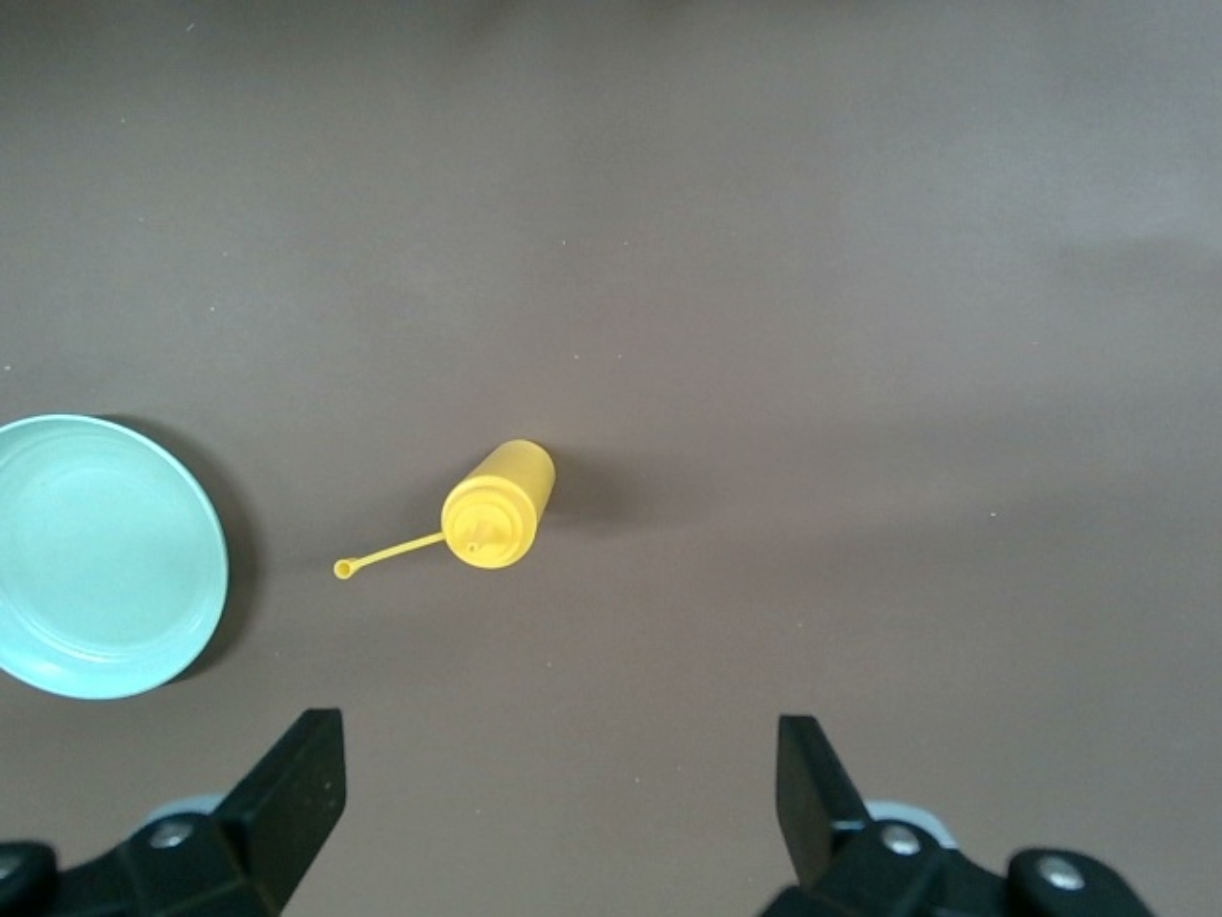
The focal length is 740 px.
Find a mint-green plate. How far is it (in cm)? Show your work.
Pixel: (111, 539)
Edge pixels: (113, 423), (113, 696)
Size in the image = 696 - 423 = 273 px
Physical size ≈ 19.4 cm
Distance from the camera = focal length · physical size / size in the image = 740 · 19.4 / 273 = 52.6 cm
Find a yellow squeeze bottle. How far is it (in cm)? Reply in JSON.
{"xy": [493, 507], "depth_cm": 35.7}
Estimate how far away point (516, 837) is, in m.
0.552
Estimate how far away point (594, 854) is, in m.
0.553
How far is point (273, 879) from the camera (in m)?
0.119
